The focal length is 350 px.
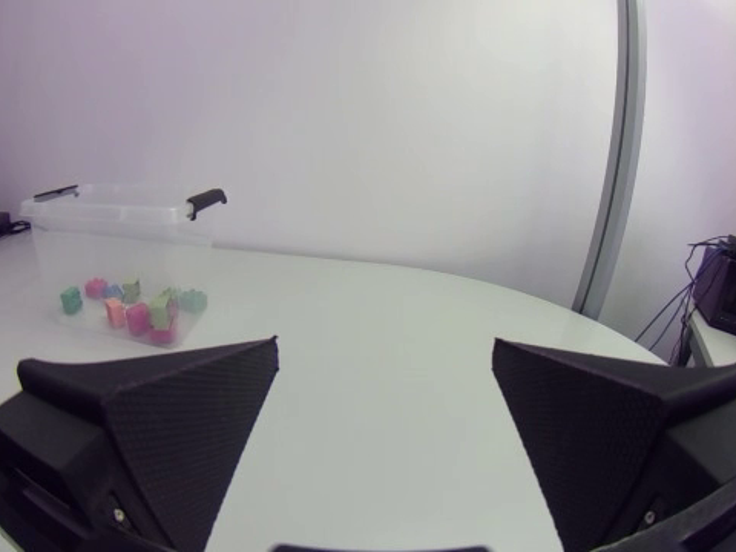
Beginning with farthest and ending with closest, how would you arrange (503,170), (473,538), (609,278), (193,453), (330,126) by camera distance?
1. (503,170)
2. (330,126)
3. (609,278)
4. (473,538)
5. (193,453)

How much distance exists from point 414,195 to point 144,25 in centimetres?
83.9

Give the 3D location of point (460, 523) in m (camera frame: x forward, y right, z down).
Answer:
(0.215, 0.068, 0.195)

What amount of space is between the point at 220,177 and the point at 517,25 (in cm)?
81.1

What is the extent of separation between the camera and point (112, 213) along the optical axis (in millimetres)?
294

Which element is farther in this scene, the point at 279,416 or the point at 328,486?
the point at 279,416

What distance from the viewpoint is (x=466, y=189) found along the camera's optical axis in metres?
0.784

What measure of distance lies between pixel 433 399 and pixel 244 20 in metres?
0.836

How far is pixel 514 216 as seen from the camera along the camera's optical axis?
32.11 inches

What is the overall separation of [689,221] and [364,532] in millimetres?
1473

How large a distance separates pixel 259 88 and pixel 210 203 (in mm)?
434

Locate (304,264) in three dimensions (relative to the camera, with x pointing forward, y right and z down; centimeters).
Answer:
(73.4, -13.5, -2.4)

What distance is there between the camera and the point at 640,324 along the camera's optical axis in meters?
1.034

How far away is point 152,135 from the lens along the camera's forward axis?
68.2 centimetres

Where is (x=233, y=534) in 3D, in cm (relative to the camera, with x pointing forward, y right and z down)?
(18.6, -9.9, 18.6)

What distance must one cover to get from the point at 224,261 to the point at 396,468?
1.854 ft

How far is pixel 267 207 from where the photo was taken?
77.1 centimetres

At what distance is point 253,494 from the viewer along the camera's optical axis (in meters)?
0.225

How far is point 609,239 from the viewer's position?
0.585 meters

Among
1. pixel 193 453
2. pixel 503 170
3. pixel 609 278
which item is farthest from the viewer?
pixel 503 170

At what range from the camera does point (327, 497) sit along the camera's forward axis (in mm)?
235

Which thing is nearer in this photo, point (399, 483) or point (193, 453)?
point (193, 453)
